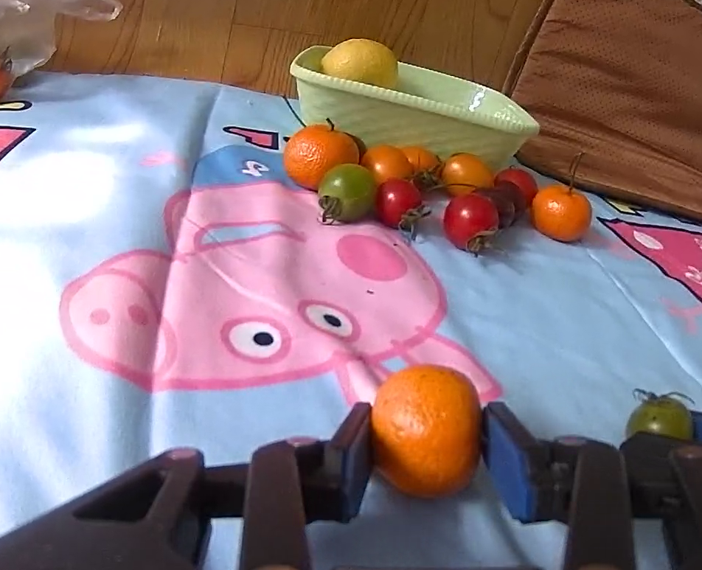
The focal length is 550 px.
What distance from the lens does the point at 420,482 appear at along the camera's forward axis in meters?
0.134

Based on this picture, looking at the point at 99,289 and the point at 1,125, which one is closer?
the point at 99,289

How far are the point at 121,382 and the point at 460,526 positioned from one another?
110mm

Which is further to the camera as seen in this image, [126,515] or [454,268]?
[454,268]

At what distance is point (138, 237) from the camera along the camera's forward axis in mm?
223

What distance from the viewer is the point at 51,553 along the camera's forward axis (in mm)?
60

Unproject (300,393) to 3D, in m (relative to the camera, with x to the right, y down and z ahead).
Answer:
(-0.017, 0.035, 0.175)

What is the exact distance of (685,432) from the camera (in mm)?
166

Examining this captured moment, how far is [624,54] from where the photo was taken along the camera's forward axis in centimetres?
50.3

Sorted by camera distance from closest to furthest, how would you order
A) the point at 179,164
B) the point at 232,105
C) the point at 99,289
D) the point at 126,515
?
the point at 126,515, the point at 99,289, the point at 179,164, the point at 232,105

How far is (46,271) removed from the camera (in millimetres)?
191

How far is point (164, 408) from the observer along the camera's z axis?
0.157 metres

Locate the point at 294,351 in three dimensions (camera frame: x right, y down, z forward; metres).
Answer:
(-0.020, 0.023, 0.190)

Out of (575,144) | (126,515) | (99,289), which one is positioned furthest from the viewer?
(575,144)

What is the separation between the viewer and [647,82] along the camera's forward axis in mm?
526

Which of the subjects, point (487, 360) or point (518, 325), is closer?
point (487, 360)

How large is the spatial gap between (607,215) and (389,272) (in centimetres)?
24.2

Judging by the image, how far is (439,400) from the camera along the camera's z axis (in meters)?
0.138

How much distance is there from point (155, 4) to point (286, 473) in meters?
0.489

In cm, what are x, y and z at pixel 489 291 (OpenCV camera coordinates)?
(6.6, 0.3, 25.6)

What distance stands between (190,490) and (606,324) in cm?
22.8

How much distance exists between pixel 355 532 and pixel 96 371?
9.2 cm

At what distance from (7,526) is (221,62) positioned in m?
0.453
